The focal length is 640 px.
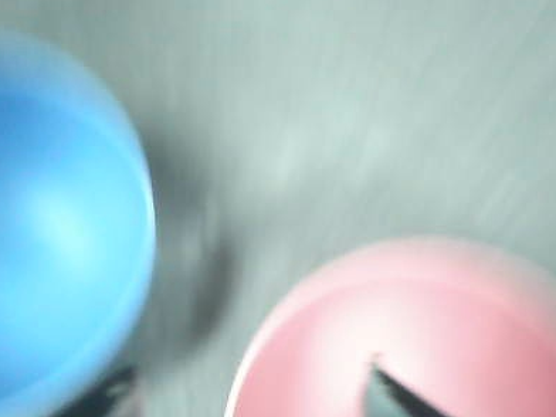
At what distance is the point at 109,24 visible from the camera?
0.357 m

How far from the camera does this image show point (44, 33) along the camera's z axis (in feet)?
1.154

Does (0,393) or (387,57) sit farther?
(387,57)

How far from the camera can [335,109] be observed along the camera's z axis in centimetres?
35.0

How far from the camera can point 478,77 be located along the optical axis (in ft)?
1.195

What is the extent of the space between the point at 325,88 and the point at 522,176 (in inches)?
4.49

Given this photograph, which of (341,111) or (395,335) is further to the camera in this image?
(341,111)

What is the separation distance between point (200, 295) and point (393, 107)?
0.481ft

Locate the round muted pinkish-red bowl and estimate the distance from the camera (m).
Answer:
[484,359], 0.289 m

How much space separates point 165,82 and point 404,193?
14.0 centimetres

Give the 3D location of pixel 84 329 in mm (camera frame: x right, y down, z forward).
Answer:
(-82, 51, 265)

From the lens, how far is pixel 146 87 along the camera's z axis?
34.6 centimetres

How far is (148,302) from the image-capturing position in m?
0.304

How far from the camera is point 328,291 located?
25.4 centimetres

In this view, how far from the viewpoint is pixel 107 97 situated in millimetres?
342

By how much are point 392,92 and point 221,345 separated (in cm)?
16.5

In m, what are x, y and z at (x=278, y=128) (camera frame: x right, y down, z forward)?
(0.000, -0.042, 0.344)

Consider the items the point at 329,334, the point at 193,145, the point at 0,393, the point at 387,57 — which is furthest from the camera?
the point at 387,57
